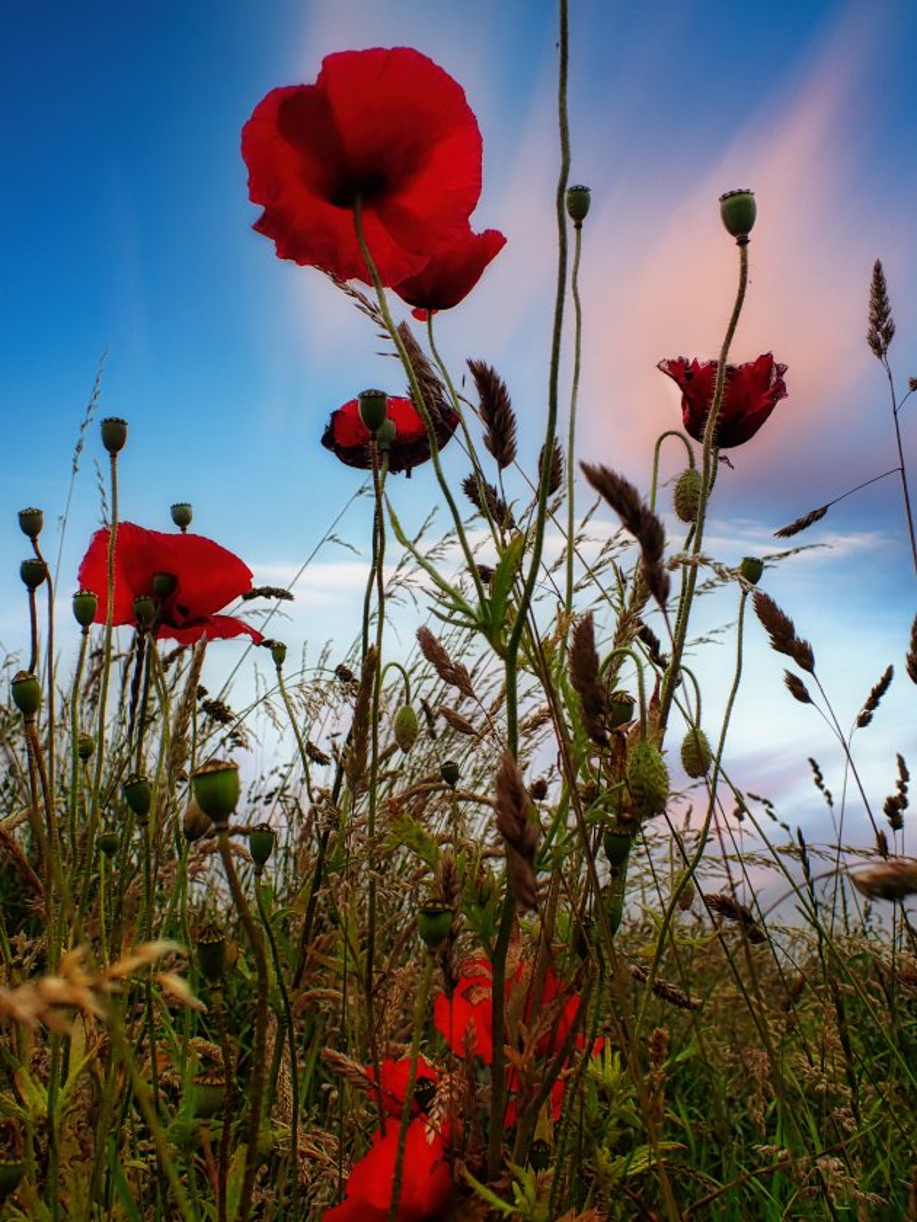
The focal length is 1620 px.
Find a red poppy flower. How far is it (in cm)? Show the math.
Position in the image: (367, 160)
Edge pixels: (256, 221), (472, 117)
Span in pixels = √((472 - 256)² + (221 - 117)²) = 240 px
True span ≈ 7.9 cm
Depth = focal length × true span / span in pixels = 1620 × 7.9 / 240 = 53.3 cm
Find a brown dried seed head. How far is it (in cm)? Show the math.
Position in the image: (495, 413)
Edge pixels: (482, 361), (508, 466)
Span in pixels = √((508 - 482)² + (466 - 361)²) = 108 px
True span ≈ 3.1 cm
Depth = focal length × true span / span in pixels = 1620 × 3.1 / 108 = 46.5 cm
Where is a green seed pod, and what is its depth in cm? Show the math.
Position in the image: (646, 780)
Edge pixels: (642, 742), (651, 815)
Span in pixels = √((651 - 642)² + (815 - 742)²) = 74 px
True span ≈ 2.1 cm
Depth = focal length × true span / span in pixels = 1620 × 2.1 / 74 = 46.0 cm
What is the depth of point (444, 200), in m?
0.540
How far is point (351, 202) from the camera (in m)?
0.544
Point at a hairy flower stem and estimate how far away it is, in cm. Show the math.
Position in the image: (703, 495)
Edge pixels: (664, 731), (747, 242)
Span in pixels = √((747 - 664)² + (731 - 242)²) = 496 px
True span ≈ 14.7 cm
Depth = focal length × true span / span in pixels = 1620 × 14.7 / 496 = 48.0 cm
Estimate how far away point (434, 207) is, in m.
0.542
